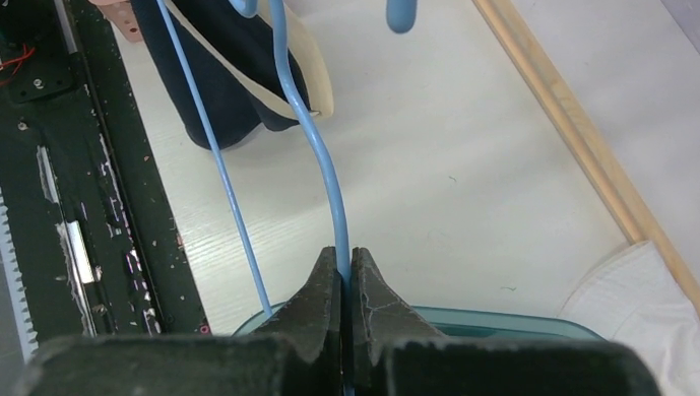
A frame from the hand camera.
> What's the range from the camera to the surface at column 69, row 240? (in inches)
18.3 inches, roughly.
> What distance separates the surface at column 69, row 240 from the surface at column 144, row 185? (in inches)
approx 3.7 inches
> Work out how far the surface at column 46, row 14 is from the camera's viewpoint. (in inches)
I'd estimate 20.5 inches.
